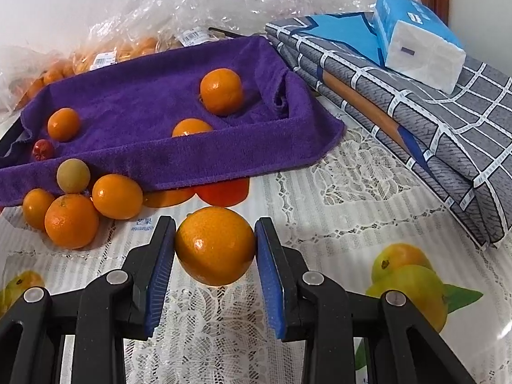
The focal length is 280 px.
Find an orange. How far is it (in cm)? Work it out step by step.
Location: (213, 241)
Edge pixels: (182, 222), (247, 268)
Apparent size = sqrt((247 - 182)^2 + (268 - 222)^2) = 80 px
Physical size ≈ 3.2 cm
Distance from the camera = focal length * physical size / apparent size = 280 * 3.2 / 80 = 11.2 cm
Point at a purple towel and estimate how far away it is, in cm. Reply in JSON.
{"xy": [130, 105], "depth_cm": 31.9}
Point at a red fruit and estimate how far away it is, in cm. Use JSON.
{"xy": [44, 148], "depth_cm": 25.3}
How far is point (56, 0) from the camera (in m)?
0.449
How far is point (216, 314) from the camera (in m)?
0.129
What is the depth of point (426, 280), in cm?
11.0
